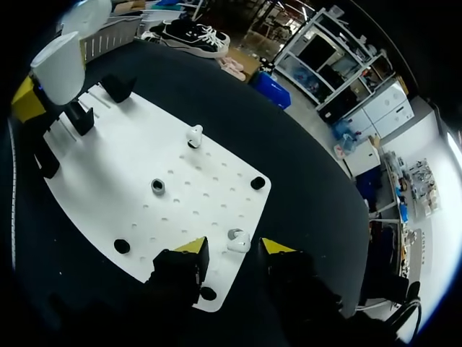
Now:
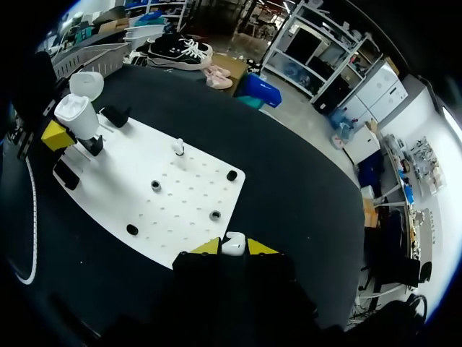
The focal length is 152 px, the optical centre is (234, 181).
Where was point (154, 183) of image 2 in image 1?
[156, 183]
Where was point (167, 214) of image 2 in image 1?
[170, 227]
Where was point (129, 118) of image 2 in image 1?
[132, 93]
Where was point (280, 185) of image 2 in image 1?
[303, 197]
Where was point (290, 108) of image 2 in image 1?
[295, 112]
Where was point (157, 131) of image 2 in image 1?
[165, 113]
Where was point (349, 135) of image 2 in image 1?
[351, 147]
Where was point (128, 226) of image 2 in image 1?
[117, 241]
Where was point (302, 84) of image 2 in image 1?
[310, 91]
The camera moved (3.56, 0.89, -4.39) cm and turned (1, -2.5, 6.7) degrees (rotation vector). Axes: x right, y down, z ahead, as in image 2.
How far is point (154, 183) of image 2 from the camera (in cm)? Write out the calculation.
Same point in image 1: (156, 183)
Lens distortion: too large to triangulate
Depth ~ 16.4 cm
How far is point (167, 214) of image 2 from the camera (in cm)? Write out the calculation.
Same point in image 1: (170, 227)
Lens distortion: too large to triangulate
Depth ~ 16.4 cm
